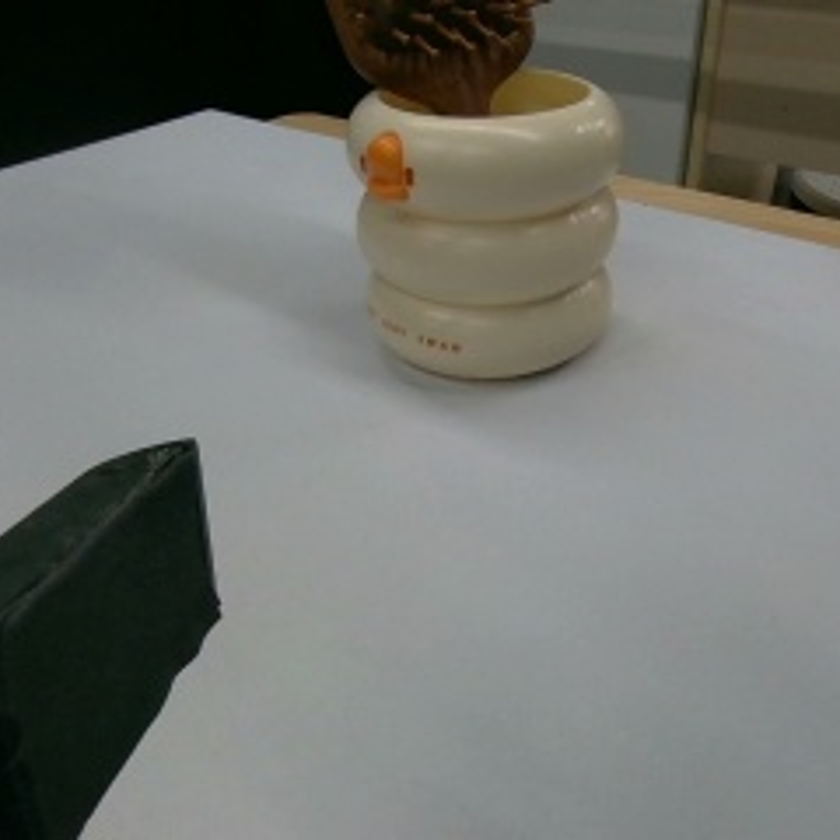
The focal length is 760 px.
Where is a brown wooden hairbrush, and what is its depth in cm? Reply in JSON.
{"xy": [435, 43], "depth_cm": 27.3}
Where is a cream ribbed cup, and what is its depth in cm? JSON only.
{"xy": [484, 222], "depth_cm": 26.4}
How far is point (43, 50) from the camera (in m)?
0.94
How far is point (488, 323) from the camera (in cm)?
28.4
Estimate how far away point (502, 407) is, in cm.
29.0
